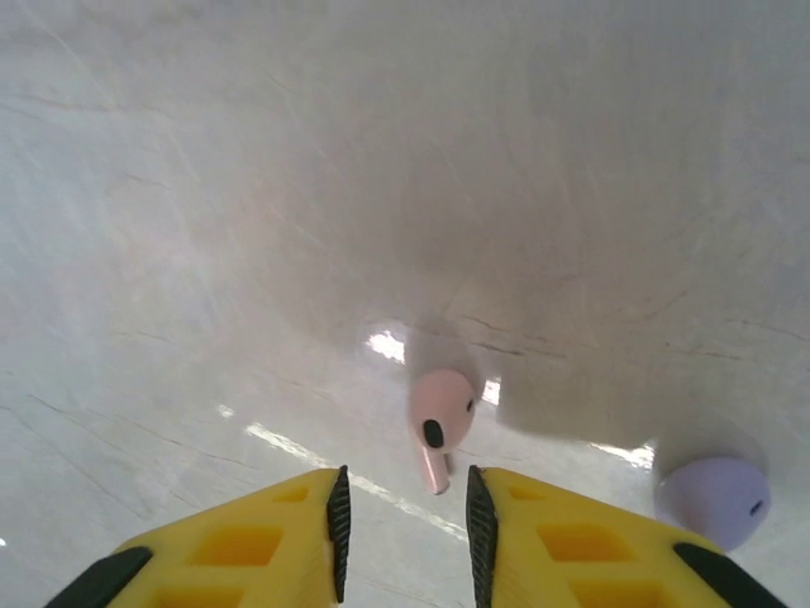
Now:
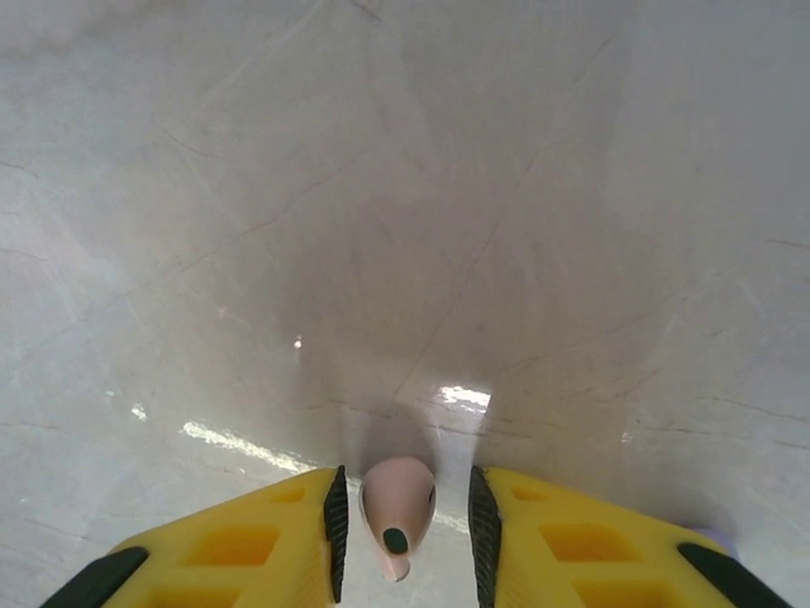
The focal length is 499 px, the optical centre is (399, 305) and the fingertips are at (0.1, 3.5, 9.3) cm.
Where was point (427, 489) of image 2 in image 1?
[466, 400]
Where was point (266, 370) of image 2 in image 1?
[334, 287]
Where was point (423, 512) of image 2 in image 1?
[460, 416]
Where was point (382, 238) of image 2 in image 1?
[437, 163]
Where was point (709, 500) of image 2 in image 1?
[741, 432]
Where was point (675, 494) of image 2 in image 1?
[706, 424]
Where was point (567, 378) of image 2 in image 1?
[600, 298]
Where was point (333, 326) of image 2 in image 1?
[393, 245]
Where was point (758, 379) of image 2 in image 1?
[788, 302]
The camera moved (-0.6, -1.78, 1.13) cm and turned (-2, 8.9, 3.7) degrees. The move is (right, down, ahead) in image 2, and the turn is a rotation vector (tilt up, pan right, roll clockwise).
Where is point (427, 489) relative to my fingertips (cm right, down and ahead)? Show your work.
Match in image 1: (466, 400)
Lens distortion: small
Corrected for the turn = (466, 400) rotated by (2, -8.9, -3.7) degrees = (393, 379)
Parallax in y = 379 - 489 = -110 px
Pixels from centre = 379 - 305 = 74 px
Depth = (focal length * move down - pixels from centre * move ahead) / parallax = (499 * (-1.78) - 74 * 1.13) / (-110) = (-888.22 - 83.62) / (-110) = -971.84 / (-110) = 8.8 cm
Right of the camera = (x - centre x) * depth / focal length = (427 - 399) * 8.8 / 499 = 0.5 cm
Down from the camera = (y - centre y) * depth / focal length = (489 - 305) * 8.8 / 499 = 3.2 cm
Offset = (right, down, depth) - fingertips = (0.5, 3.2, 8.8) - (0.1, 3.5, 9.3) = (0.4, -0.3, -0.5) cm
If I closed now, would that point be between the fingertips? yes
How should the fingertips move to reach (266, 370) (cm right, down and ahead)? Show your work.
Match in image 1: (334, 287)
Lens distortion: small
Corrected for the turn = (334, 287) rotated by (2, -8.9, -3.7) degrees = (251, 276)
Parallax in y = 276 - 370 = -94 px
Pixels from centre = 276 - 305 = -29 px
Depth = (focal length * move down - pixels from centre * move ahead) / parallax = (499 * (-1.78) - (-29) * 1.13) / (-94) = (-888.22 - (-32.77)) / (-94) = -855.45 / (-94) = 9.1 cm
Right of the camera = (x - centre x) * depth / focal length = (266 - 399) * 9.1 / 499 = -2.4 cm
Down from the camera = (y - centre y) * depth / focal length = (370 - 305) * 9.1 / 499 = 1.2 cm
Offset = (right, down, depth) - fingertips = (-2.4, 1.2, 9.1) - (0.1, 3.5, 9.3) = (-2.5, -2.3, -0.2) cm
If I closed now, would that point be between the fingertips? no
